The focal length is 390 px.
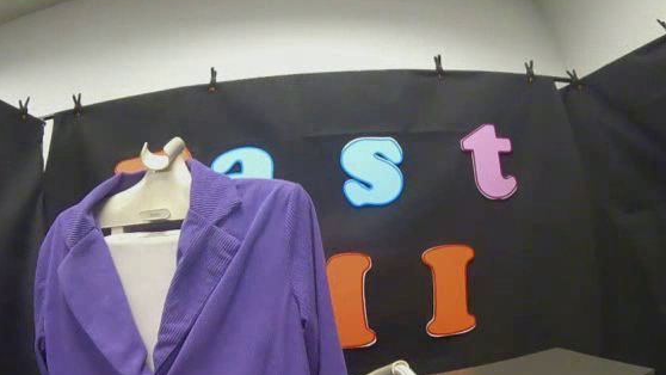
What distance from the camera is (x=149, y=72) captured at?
1784mm

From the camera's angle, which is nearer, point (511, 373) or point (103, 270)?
point (103, 270)

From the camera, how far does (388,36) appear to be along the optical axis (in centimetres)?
196.7

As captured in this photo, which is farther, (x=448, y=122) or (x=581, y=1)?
(x=581, y=1)

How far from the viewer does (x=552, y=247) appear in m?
1.127

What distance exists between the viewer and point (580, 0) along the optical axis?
1.781m

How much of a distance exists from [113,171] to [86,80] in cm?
102.2

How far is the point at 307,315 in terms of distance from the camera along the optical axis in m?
0.442

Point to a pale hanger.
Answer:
[150,198]

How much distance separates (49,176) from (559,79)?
2065mm

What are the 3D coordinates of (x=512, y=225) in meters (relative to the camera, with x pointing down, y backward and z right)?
(0.123, -1.148, 0.570)

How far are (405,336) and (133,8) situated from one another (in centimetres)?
246.5

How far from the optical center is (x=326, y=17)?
77.91 inches

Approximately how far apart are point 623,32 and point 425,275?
186.5 cm

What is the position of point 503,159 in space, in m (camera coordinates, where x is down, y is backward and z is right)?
(-0.122, -1.222, 0.563)

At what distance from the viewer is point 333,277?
3.526 feet

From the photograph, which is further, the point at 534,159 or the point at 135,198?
the point at 534,159

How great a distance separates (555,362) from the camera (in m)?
0.666

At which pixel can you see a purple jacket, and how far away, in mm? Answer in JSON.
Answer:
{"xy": [227, 336], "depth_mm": 422}
